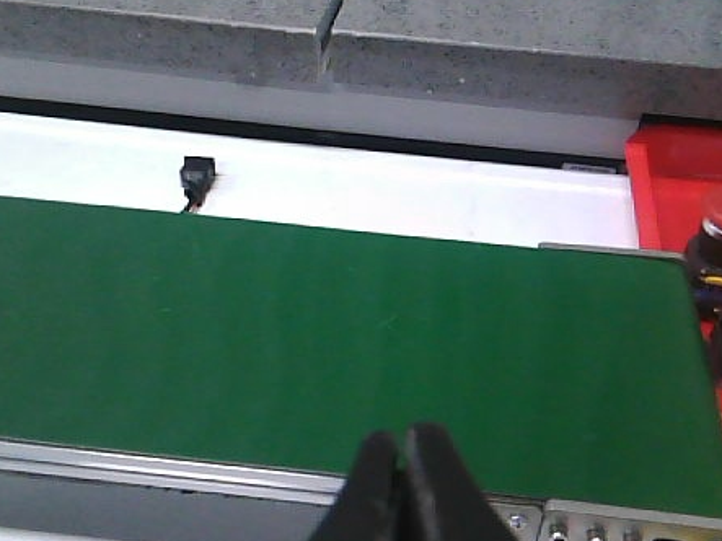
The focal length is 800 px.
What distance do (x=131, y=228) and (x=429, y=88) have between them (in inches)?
9.11

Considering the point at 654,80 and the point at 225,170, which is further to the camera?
the point at 225,170

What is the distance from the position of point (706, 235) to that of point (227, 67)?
334 millimetres

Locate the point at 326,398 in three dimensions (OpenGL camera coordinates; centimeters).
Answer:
(-1.5, -5.5, -34.4)

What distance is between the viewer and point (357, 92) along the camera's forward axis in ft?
1.878

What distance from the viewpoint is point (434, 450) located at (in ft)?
0.339

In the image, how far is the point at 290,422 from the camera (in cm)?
33.5

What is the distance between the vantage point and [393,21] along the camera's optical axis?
543mm

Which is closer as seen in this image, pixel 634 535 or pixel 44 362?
pixel 634 535

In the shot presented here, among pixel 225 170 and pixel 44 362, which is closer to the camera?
pixel 44 362

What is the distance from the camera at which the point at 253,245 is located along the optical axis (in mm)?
415

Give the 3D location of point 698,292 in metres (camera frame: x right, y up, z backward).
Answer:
(0.190, -0.012, -0.447)

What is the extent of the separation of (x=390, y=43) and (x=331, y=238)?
0.177 meters

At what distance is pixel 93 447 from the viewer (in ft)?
1.080

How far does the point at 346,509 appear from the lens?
0.089 meters

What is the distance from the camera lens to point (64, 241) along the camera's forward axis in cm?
41.8

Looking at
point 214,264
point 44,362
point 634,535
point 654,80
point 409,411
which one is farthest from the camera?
point 654,80

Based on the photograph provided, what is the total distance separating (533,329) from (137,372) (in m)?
0.179

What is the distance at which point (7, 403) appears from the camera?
0.345m

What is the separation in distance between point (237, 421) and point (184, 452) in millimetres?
24

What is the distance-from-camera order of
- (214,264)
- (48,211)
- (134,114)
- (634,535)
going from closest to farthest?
1. (634,535)
2. (214,264)
3. (48,211)
4. (134,114)

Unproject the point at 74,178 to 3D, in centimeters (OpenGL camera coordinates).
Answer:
(-20.1, 6.5, -57.6)

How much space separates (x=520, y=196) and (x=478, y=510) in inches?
19.27
